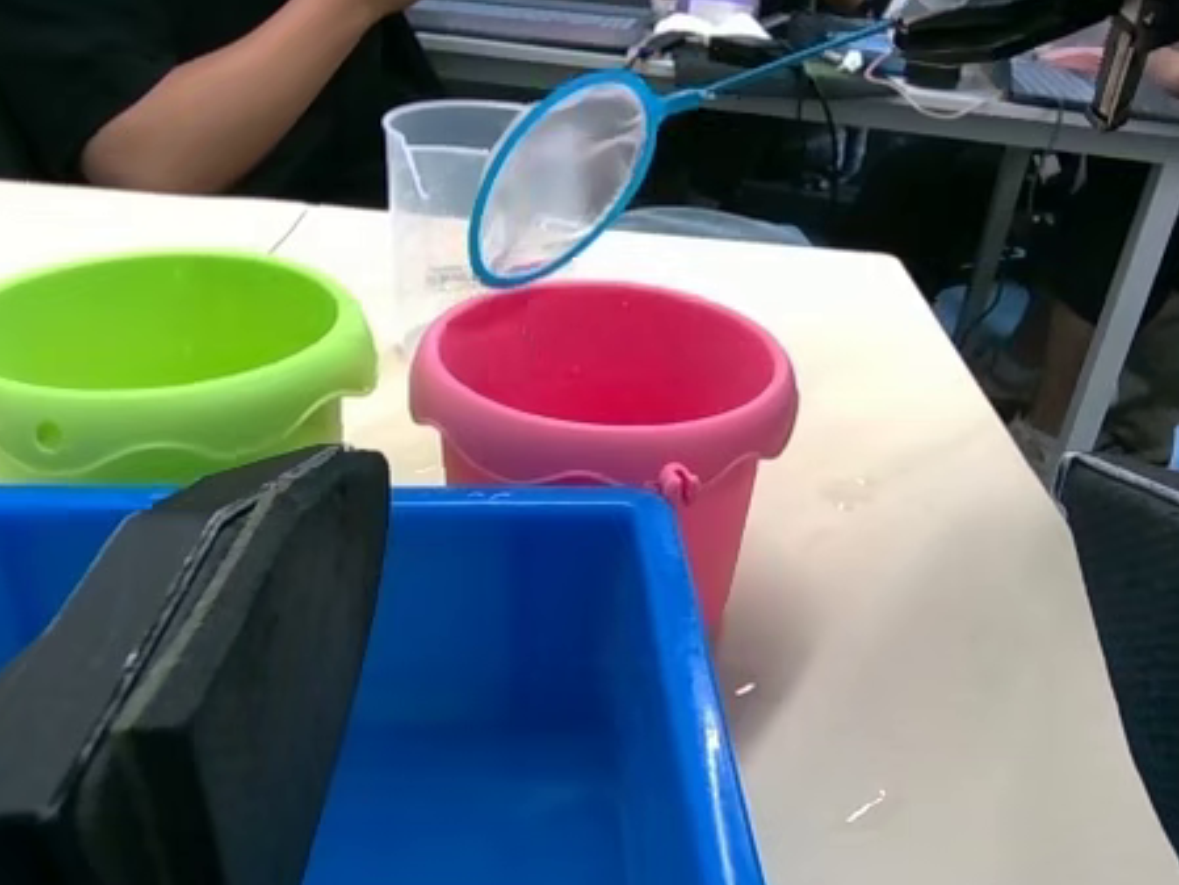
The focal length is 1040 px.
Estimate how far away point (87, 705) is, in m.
0.06
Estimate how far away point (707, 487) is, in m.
0.29
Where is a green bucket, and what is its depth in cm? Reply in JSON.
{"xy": [164, 366], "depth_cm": 36.0}
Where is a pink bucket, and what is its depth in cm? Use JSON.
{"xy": [555, 384], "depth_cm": 37.0}
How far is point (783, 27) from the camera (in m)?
1.32
